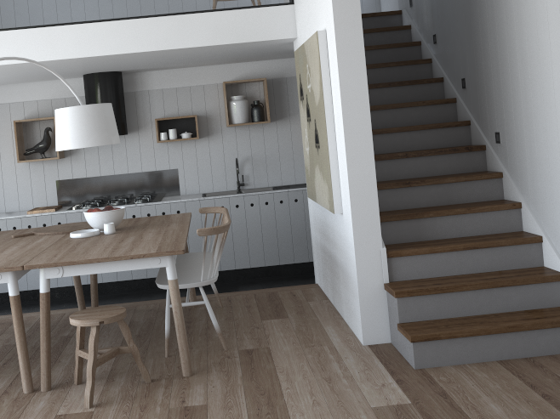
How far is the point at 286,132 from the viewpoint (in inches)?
327

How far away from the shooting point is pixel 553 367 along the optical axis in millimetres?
4189

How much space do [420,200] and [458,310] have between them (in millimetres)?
1008

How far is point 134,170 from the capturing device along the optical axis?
26.9 ft

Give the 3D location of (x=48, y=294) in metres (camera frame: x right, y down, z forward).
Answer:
(-1.36, 0.50, 4.40)

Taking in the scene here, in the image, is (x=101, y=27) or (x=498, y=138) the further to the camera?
(x=101, y=27)

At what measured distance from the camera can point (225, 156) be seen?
828 centimetres

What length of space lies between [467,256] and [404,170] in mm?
980

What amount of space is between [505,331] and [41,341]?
2644mm

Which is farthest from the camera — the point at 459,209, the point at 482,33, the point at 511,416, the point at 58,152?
the point at 58,152

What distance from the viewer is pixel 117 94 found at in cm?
775

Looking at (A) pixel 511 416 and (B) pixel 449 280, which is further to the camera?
(B) pixel 449 280

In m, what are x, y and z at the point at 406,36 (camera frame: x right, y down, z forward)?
(1.20, -1.65, 7.16)

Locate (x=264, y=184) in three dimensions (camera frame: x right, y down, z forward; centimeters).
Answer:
(-18, -28, 835)

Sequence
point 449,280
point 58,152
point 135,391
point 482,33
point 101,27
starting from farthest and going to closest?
point 58,152
point 101,27
point 482,33
point 449,280
point 135,391

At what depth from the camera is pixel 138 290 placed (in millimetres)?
7770

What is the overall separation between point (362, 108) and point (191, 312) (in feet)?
7.67

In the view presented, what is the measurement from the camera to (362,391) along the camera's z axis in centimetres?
405

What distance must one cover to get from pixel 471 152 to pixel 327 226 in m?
1.19

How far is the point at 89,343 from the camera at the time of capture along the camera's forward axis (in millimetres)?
4148

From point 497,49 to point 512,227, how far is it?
122cm

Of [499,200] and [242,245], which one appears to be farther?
[242,245]

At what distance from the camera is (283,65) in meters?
8.24
